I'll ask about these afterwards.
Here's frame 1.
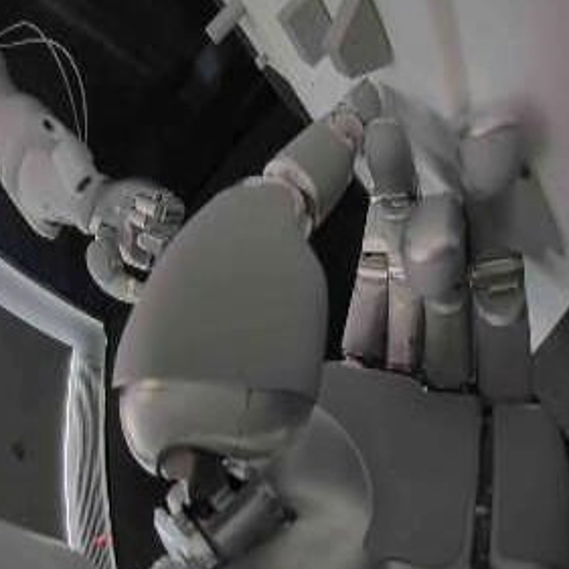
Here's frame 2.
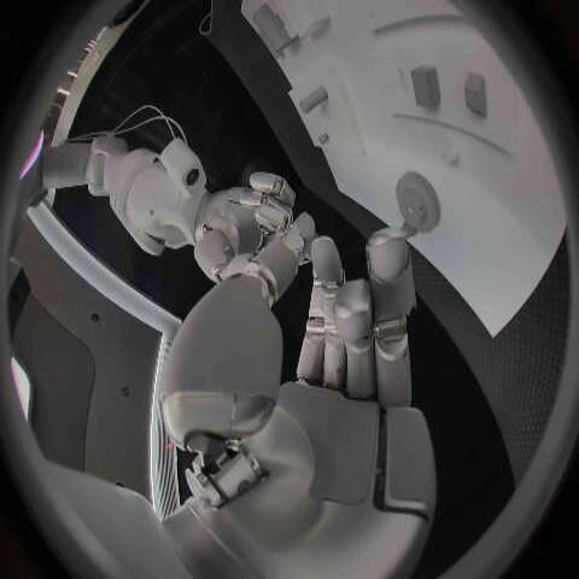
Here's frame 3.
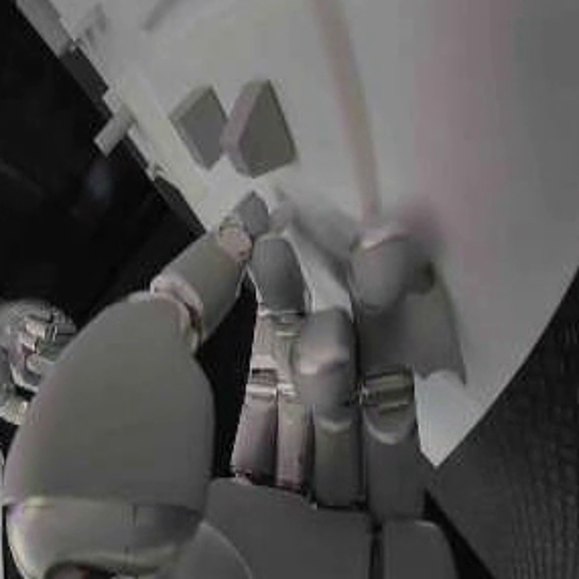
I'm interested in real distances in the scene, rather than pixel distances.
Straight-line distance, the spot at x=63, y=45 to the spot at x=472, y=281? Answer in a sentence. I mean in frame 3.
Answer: The straight-line distance between the spot at x=63, y=45 and the spot at x=472, y=281 is 11.2 inches.
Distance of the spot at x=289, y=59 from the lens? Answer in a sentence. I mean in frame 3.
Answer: The camera is separated from the spot at x=289, y=59 by 2.3 inches.
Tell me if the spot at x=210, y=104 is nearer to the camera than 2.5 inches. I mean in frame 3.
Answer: No
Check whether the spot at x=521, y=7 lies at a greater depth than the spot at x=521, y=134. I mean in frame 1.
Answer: No
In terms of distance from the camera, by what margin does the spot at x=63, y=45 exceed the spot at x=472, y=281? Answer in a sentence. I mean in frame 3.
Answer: How much farther the spot at x=63, y=45 is than the spot at x=472, y=281 from the camera: 3.0 inches.
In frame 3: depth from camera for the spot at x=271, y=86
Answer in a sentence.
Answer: In camera coordinates, the spot at x=271, y=86 has a depth of 2.7 inches.
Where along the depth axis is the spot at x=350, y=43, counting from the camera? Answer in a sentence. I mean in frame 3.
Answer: The camera sees the spot at x=350, y=43 at a depth of 2.0 inches.
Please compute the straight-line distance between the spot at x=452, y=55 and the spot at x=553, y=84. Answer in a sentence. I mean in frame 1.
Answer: The real-world distance between the spot at x=452, y=55 and the spot at x=553, y=84 is approximately 1.1 inches.
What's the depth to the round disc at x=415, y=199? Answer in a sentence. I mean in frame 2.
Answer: The round disc at x=415, y=199 has a depth from the camera of 5.5 inches.
